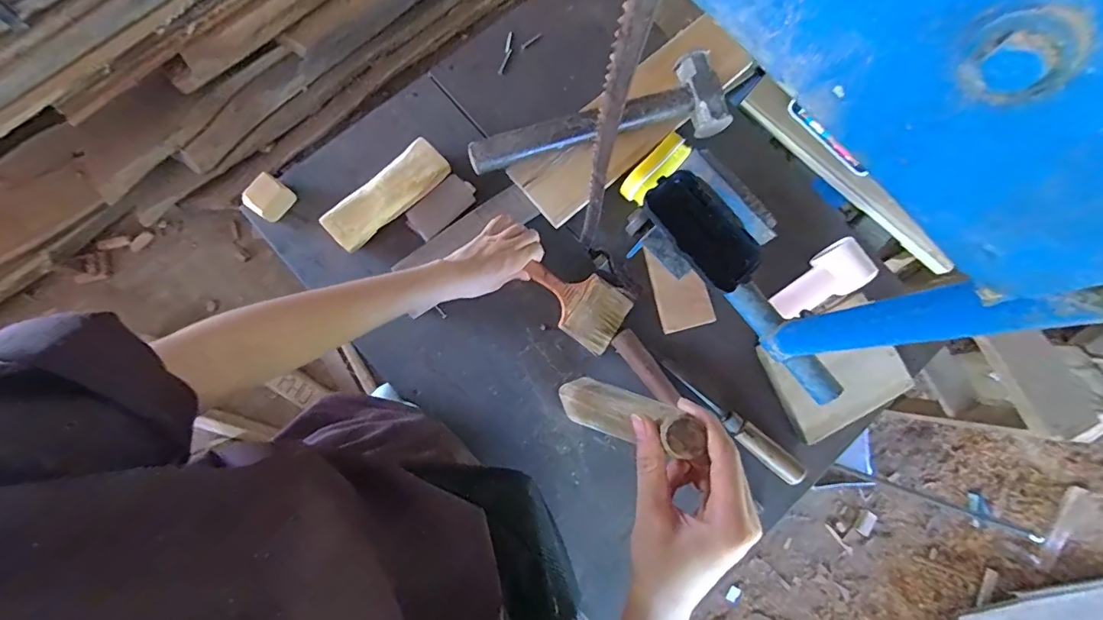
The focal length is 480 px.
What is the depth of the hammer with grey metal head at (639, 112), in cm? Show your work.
Edges: (477, 174), (717, 75)
Real span ≈ 35.8 cm
Span in the image = √((717 − 477)² + (174 − 75)²) = 260 px
Depth = focal length × real span / span in the image = 480 × 35.8 / 260 = 66.1 cm
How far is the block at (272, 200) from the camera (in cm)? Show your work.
Edges: (250, 183), (286, 212)
Real span ≈ 6.1 cm
Span in the image = √((286 − 250)² + (212 − 183)²) = 46 px
Depth = focal length × real span / span in the image = 480 × 6.1 / 46 = 63.7 cm
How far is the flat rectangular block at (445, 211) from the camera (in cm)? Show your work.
Edges: (413, 230), (469, 182)
Real span ≈ 10.2 cm
Span in the image = √((469 − 413)² + (230 − 182)²) = 74 px
Depth = focal length × real span / span in the image = 480 × 10.2 / 74 = 66.2 cm
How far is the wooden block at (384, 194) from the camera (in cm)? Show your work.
Edges: (333, 238), (439, 152)
Real span ≈ 18.1 cm
Span in the image = √((439 − 333)² + (238 − 152)²) = 136 px
Depth = focal length × real span / span in the image = 480 × 18.1 / 136 = 63.9 cm
